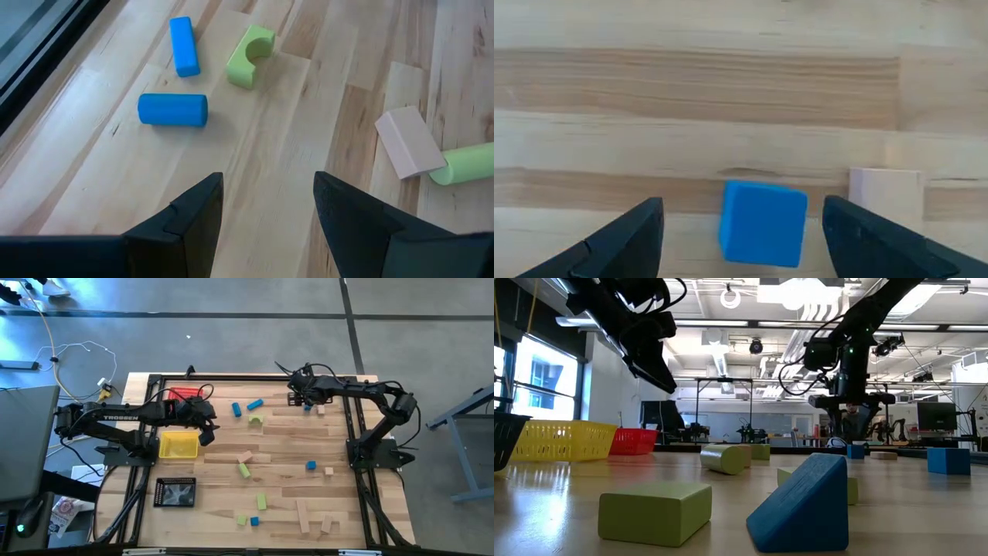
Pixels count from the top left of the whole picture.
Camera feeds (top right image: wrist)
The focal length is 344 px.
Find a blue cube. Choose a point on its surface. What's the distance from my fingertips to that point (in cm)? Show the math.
Where the fingertips would meet: pixel (748, 209), depth ≈ 10.9 cm
Blue cube: pixel (763, 223), depth ≈ 13.5 cm
Ahead = object depth - fingertip depth = 13.5 - 10.9 = 2.6 cm
Right of the fingertips ≈ 0.8 cm
Down from the fingertips ≈ 1.0 cm
Total distance = √(ahead² + right² + down²) = √(2.6² + 0.8² + 1.0²) = 2.9 cm
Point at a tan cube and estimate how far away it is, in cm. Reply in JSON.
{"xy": [885, 192], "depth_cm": 16.1}
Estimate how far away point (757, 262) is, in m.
0.134
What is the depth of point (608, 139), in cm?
16.2
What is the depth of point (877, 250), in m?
0.076
